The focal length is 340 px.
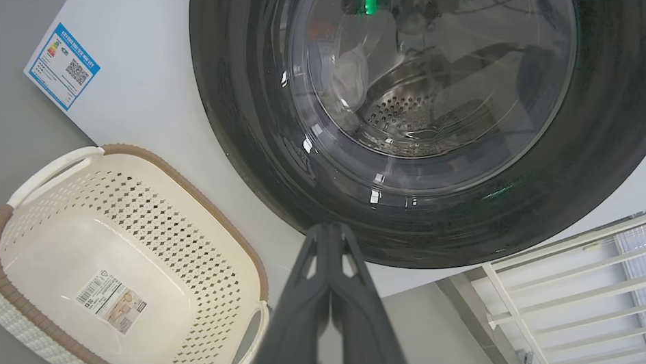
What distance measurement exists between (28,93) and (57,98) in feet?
0.128

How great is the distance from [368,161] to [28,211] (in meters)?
0.353

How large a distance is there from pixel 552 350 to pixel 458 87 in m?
1.492

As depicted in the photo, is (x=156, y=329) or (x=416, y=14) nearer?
(x=416, y=14)

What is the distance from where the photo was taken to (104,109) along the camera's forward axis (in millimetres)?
430

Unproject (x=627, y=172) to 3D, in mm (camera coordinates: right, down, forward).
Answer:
(294, -9, 299)

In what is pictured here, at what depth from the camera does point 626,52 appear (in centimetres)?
25.7

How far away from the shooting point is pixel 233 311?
1.529 feet

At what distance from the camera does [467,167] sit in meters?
0.374

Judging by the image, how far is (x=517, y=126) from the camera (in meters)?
0.334

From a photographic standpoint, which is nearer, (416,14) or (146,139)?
(416,14)

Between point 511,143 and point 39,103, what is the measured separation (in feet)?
1.929

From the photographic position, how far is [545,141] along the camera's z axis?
323 millimetres

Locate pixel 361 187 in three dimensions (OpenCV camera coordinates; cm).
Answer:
(4.7, 0.8, 40.3)

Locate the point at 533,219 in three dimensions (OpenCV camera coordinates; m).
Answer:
(0.230, 0.041, 0.351)

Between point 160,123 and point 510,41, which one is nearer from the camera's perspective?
point 510,41

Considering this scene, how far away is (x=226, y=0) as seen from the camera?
0.293 metres

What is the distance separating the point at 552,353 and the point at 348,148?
150.8 cm

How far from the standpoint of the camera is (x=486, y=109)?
34.3 cm

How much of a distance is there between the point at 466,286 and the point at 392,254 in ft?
3.345

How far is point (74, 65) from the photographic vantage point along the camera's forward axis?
402mm
